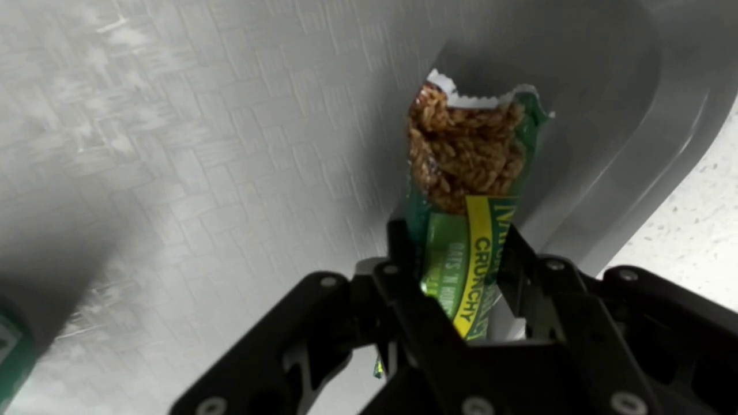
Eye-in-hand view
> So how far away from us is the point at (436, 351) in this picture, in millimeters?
83 mm.
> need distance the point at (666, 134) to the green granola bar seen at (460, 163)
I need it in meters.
0.090 m.
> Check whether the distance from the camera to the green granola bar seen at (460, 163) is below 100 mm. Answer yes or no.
No.
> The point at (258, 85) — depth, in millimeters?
136 mm.
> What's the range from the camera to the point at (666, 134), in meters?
0.161 m.
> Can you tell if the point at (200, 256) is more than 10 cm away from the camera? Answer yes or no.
Yes.
